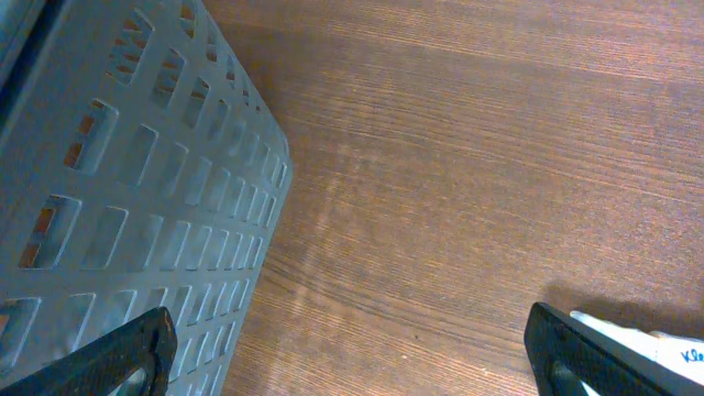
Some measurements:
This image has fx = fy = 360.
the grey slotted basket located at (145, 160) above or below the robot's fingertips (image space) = Above.
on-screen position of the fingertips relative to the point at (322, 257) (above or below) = Below.
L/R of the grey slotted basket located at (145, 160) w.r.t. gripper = Left.
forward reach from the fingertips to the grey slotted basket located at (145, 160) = 0.077 m.
